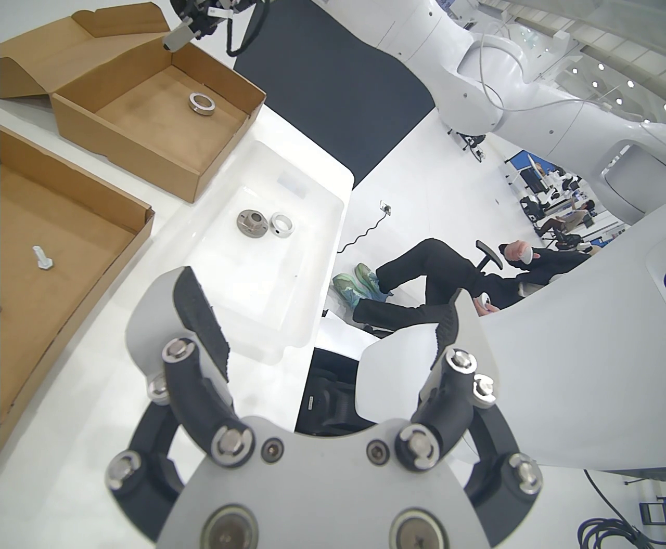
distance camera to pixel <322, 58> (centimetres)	90.6
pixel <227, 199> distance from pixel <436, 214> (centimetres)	283.5
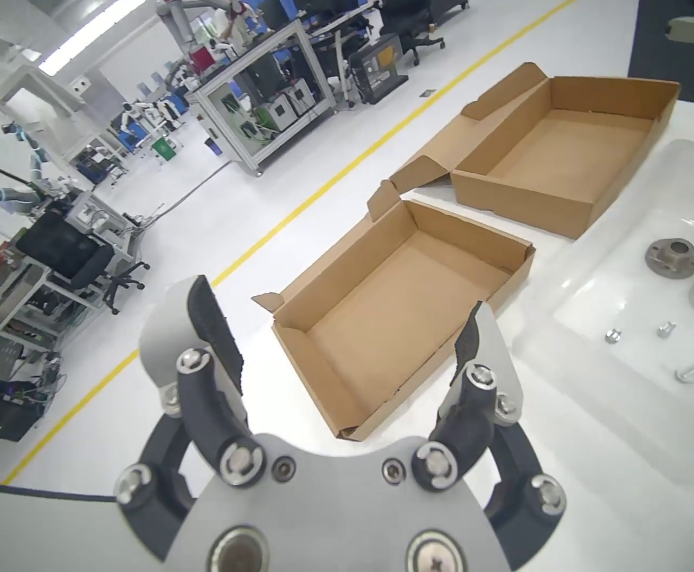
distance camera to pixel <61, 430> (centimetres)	192.1
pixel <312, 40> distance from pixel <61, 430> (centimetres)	421.5
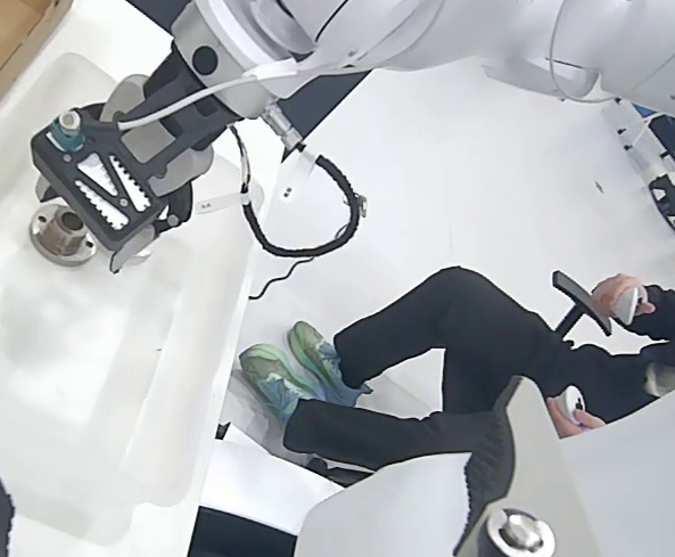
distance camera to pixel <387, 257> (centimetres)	229.1
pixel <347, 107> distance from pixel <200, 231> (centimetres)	233.1
